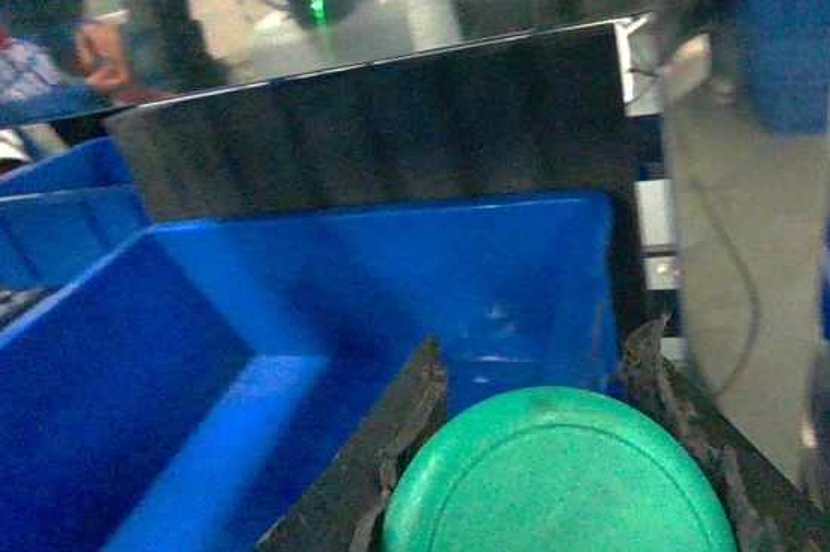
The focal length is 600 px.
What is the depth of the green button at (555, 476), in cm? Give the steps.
Real size: about 3.5 cm
Edge pixels: (402, 476), (705, 476)
Apparent size = 705 - 402 = 303 px
Distance = focal length * real size / apparent size = 600 * 3.5 / 303 = 6.9 cm
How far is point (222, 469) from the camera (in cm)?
52.6
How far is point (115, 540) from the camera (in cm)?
48.7
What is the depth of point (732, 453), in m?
0.069
